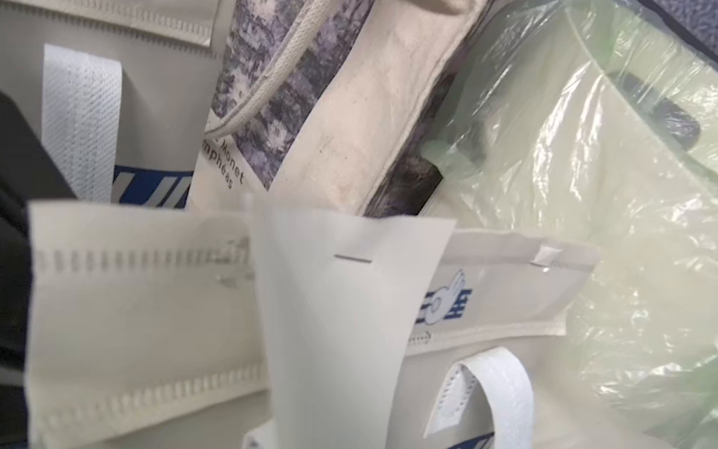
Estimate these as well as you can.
Please tell me the depth of pixel [380, 151] as seen from the camera. No need to be exact.

Around 350 millimetres.

Depth of pixel [553, 351] from the viewer? No need to be exact.

Around 215 millimetres.

how far away is pixel [246, 22] from the camera in this shot
No need to be exact.

Around 423 millimetres.

